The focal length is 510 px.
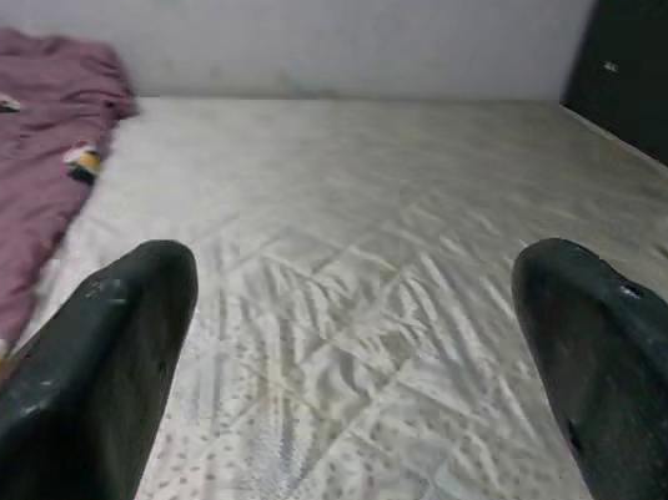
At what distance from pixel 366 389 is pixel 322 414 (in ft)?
0.198

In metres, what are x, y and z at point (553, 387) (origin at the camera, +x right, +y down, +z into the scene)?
(0.038, 0.024, 0.089)

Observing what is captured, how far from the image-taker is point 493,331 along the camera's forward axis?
2.173ft

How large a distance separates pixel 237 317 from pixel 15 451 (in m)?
0.598

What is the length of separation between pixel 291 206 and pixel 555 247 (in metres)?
0.802

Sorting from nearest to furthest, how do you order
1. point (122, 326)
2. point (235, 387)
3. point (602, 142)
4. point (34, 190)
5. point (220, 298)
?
1. point (122, 326)
2. point (235, 387)
3. point (220, 298)
4. point (34, 190)
5. point (602, 142)

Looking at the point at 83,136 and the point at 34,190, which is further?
the point at 83,136

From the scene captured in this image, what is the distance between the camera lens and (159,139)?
3.509ft

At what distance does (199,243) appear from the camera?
2.514 ft

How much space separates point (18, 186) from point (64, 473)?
0.900 metres

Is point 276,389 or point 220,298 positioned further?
point 220,298

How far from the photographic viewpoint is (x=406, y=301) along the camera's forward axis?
69.7 cm

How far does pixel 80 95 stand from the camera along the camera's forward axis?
3.516 ft

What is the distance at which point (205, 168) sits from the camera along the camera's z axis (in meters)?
0.971

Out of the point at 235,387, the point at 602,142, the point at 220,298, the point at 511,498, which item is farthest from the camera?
the point at 602,142

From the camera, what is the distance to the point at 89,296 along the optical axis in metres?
0.073

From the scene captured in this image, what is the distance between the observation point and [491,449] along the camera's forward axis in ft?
1.699

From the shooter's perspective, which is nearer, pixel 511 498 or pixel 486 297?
pixel 511 498

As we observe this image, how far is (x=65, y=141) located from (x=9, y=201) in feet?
0.693

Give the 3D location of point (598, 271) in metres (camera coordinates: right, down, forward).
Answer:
(0.042, 0.003, 0.081)

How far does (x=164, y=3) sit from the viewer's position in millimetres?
1188

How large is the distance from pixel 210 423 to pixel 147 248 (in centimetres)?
47.0

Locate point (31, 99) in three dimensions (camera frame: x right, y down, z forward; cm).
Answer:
(-63.0, -31.5, 103.5)
